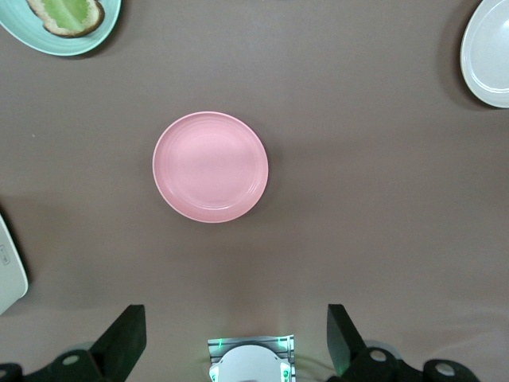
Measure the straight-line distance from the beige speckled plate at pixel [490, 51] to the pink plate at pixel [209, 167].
0.494 meters.
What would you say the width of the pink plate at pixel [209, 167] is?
0.200 meters.
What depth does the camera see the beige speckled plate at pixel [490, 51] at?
0.487 meters.
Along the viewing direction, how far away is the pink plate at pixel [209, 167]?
0.550 meters.
